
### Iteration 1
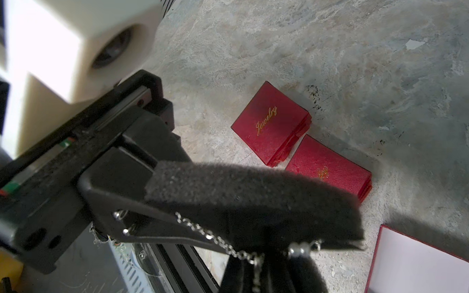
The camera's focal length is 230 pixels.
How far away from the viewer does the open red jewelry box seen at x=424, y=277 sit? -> 227 millimetres.
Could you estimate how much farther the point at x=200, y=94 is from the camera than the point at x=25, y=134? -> 349 millimetres.
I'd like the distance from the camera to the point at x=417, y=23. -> 277 millimetres.
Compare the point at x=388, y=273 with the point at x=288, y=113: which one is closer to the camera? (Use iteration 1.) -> The point at x=388, y=273.
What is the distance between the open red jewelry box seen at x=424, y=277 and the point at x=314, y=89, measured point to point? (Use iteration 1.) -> 233 millimetres.

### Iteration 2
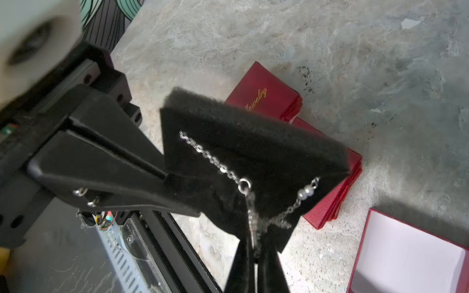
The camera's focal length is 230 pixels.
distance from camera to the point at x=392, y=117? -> 252 millimetres.
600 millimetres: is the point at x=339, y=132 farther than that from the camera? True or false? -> False.
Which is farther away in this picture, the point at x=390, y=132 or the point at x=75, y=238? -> The point at x=75, y=238.
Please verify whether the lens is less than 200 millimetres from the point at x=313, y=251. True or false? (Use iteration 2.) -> False.
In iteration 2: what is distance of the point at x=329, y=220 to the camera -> 255 millimetres.

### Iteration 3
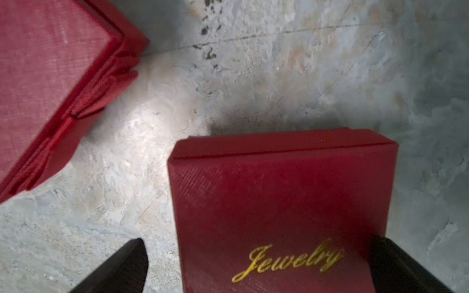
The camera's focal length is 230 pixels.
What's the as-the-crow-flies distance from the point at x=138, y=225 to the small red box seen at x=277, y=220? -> 84 millimetres.
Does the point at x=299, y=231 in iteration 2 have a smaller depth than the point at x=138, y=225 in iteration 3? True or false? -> False.
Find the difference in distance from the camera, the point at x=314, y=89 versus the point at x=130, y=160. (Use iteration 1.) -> 215 millimetres.
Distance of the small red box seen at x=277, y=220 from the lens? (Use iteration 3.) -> 90 millimetres.
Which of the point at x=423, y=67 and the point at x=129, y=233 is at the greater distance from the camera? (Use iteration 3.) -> The point at x=129, y=233.
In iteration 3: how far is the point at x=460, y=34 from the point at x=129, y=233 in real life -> 192 millimetres.
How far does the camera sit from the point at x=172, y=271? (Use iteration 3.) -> 147 millimetres.
